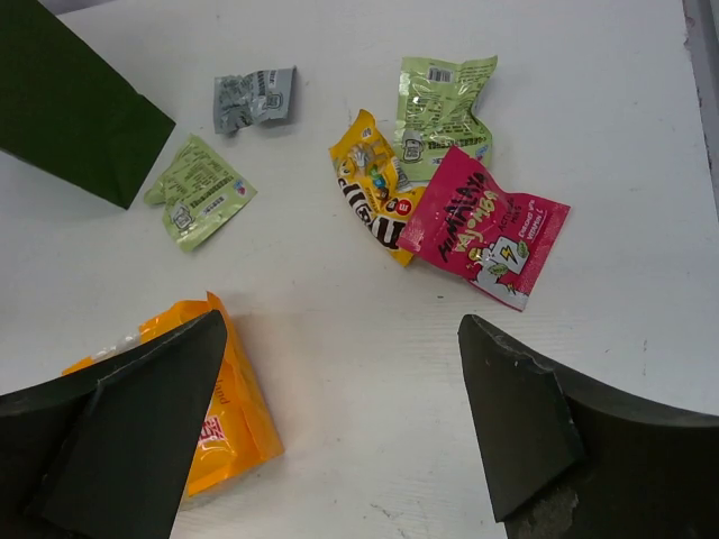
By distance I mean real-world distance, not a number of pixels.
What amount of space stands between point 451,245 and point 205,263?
23.3 cm

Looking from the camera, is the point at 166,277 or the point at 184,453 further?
the point at 166,277

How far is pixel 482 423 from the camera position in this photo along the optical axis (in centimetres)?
12.5

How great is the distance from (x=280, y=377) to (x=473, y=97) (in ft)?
0.91

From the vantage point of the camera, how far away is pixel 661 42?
0.35m

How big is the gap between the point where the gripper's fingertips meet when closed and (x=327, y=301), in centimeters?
22.1

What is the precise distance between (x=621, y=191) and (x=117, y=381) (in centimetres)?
35.0

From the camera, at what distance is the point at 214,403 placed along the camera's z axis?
0.30 m

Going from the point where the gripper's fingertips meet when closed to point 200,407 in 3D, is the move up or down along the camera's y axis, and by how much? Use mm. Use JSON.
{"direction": "down", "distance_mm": 22}

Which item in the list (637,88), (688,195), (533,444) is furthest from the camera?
(637,88)

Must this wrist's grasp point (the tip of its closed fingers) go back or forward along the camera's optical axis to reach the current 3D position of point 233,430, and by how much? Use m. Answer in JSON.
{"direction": "forward", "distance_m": 0.146}

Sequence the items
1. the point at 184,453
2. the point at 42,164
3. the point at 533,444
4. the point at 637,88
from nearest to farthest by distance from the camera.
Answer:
the point at 533,444 → the point at 184,453 → the point at 637,88 → the point at 42,164

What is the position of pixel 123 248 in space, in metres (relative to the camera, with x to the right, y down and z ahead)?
(-0.245, -0.028, 0.452)

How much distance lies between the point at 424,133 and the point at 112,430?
346mm

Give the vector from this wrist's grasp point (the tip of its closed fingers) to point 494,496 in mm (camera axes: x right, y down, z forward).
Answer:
(42, 41, -35)

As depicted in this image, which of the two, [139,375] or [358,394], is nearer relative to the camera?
[139,375]

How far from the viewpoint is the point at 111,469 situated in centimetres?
8.3

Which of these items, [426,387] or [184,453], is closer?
[184,453]

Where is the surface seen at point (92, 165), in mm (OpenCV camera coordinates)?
(-254, -105, 414)

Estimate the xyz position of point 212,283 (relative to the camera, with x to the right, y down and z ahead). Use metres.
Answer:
(-0.136, 0.007, 0.408)

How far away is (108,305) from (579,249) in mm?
432

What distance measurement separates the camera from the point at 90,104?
0.39 meters

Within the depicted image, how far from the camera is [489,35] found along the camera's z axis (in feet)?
1.29

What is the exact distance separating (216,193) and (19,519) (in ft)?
1.27

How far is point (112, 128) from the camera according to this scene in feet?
1.37

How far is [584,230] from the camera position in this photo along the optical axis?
1.064 feet

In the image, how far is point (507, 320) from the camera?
0.32 m
